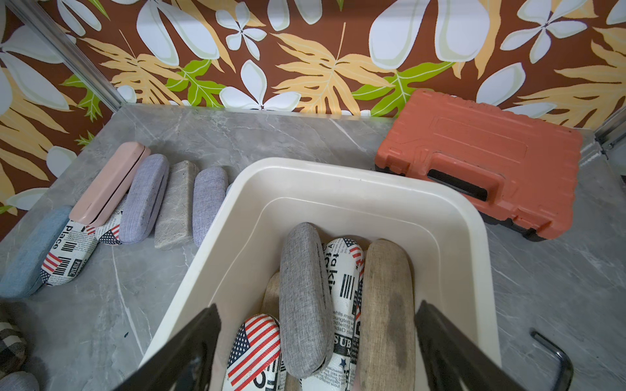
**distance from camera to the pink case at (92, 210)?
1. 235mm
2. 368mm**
2

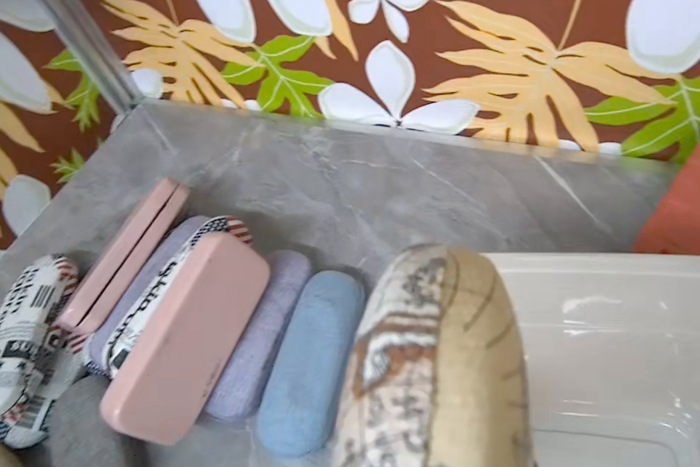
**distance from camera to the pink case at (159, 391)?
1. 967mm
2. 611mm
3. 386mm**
3

